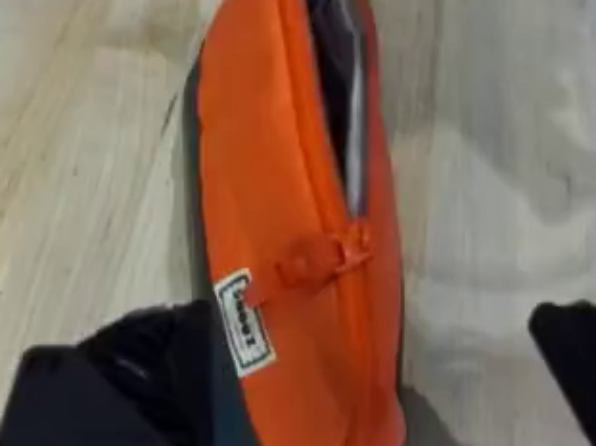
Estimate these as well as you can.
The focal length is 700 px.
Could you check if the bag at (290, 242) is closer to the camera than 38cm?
yep
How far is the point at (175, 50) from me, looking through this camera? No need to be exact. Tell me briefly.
About 37cm from the camera.
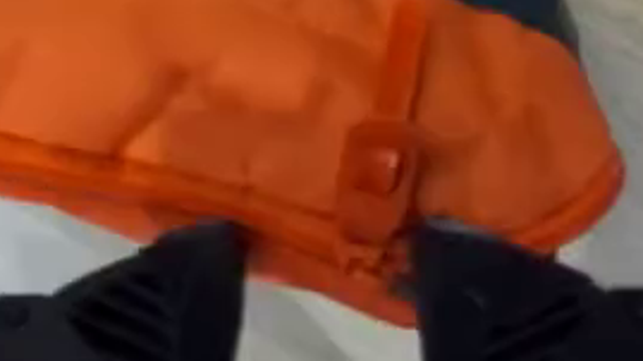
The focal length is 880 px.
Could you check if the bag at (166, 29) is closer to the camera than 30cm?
yep
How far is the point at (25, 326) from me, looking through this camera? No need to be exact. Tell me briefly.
About 14cm from the camera.
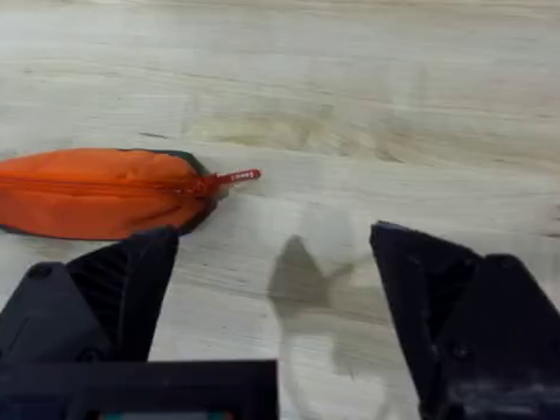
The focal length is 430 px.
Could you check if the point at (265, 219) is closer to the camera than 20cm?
nope
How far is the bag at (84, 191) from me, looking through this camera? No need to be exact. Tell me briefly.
About 32cm from the camera.
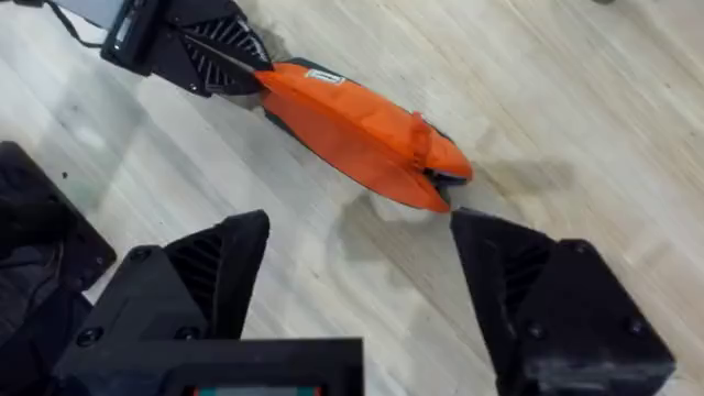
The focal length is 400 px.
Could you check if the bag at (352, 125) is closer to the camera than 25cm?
nope
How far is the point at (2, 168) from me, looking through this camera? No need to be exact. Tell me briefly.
About 49cm from the camera.
